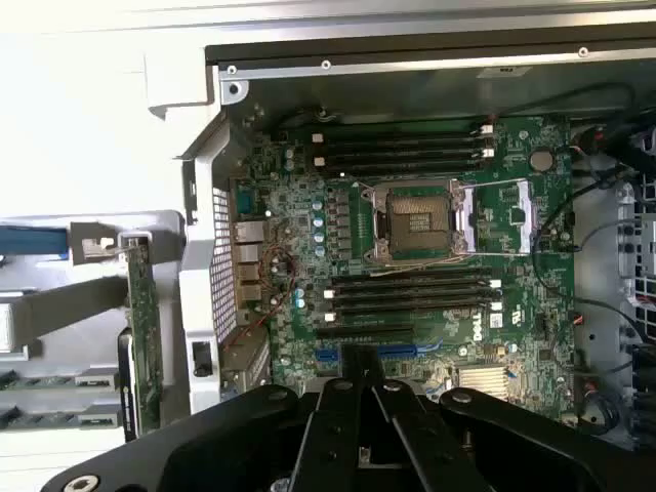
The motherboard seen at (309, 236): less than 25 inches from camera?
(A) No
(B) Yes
B
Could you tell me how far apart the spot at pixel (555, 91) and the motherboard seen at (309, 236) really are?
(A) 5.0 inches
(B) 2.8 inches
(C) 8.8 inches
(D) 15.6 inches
C
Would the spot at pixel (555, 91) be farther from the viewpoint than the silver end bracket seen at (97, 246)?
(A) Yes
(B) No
B
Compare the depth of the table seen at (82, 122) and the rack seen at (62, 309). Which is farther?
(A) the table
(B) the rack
A
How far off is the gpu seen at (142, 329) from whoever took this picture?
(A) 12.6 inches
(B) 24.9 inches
A
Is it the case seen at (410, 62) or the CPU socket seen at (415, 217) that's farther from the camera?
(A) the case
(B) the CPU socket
B
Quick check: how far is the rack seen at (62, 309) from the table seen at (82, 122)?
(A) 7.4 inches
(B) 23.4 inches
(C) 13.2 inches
A
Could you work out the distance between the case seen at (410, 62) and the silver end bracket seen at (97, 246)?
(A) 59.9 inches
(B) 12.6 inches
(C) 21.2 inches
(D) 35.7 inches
B
